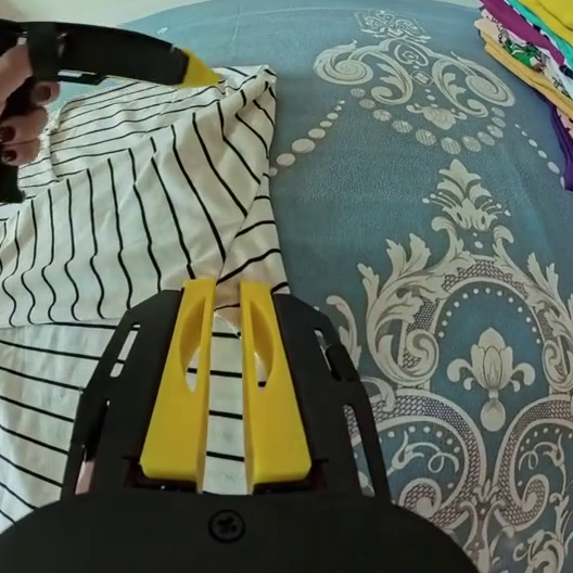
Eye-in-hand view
Please report the distance between the lens and pixel x=436, y=172. Give it in m. Approx. 0.300 m.
So how far away from us is pixel x=412, y=492 in this picture? Give it in m. Approx. 0.189 m.
What's the depth of pixel x=14, y=463 in this frame? Give it in m. Approx. 0.187 m.
I want to know how far pixel x=289, y=106 is from the camera. Give it in m. Approx. 0.364 m.
In terms of depth, which comes first from the camera: pixel x=271, y=113 or pixel x=471, y=166? Pixel x=471, y=166.
i need the depth for pixel x=427, y=156
Give it in m. Approx. 0.309 m.
Straight-line distance, pixel x=436, y=172 to pixel x=412, y=492? Give it in m. Approx. 0.299 m.
